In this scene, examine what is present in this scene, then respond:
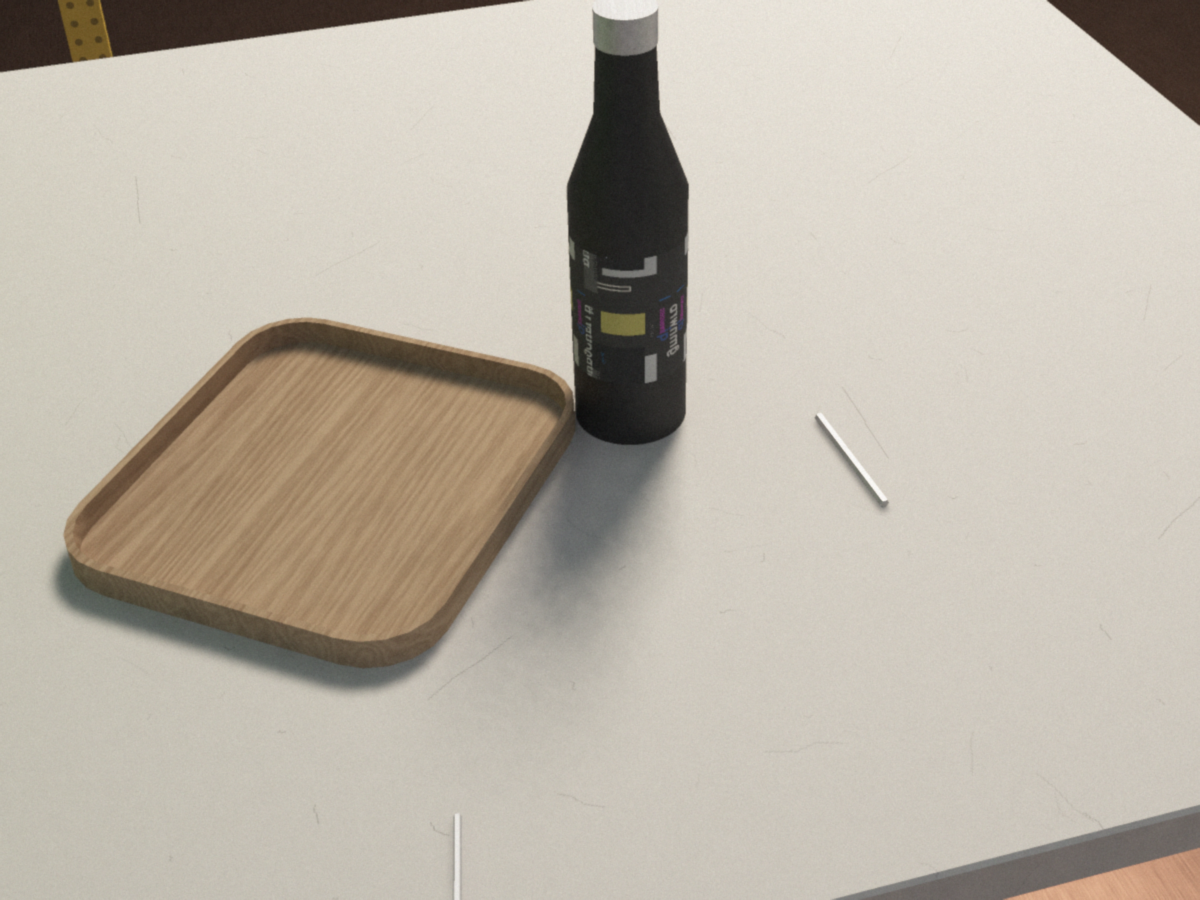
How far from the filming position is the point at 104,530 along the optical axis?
808mm

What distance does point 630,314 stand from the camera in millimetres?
804

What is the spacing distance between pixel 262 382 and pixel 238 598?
0.173m

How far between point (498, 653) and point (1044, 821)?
248 mm

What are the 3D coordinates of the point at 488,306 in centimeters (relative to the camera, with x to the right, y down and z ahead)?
(-6.6, -8.5, 96.1)

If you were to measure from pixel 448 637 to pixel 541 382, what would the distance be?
0.611 ft

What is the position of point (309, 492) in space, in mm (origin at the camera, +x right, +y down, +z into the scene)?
(-148, 22, 827)

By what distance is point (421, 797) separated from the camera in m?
0.676

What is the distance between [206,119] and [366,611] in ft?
1.746

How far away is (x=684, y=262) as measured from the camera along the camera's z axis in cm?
80.6

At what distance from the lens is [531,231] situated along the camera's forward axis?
102.6 cm

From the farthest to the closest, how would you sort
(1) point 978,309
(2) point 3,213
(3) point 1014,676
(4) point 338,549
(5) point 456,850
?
(2) point 3,213 > (1) point 978,309 > (4) point 338,549 > (3) point 1014,676 > (5) point 456,850

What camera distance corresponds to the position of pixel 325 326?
921mm

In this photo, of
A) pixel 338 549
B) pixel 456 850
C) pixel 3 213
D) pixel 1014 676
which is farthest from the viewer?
pixel 3 213

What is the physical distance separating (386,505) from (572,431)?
109 millimetres

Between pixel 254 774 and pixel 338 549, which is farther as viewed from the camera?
pixel 338 549

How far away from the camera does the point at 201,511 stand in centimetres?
81.7

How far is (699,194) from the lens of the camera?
1.058m

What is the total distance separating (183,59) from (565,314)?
1.515 feet

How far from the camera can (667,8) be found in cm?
128.5

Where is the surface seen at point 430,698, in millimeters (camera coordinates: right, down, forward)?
(-75, 110, 719)

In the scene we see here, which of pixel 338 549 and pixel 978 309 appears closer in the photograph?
pixel 338 549

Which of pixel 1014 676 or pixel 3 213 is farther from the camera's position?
pixel 3 213
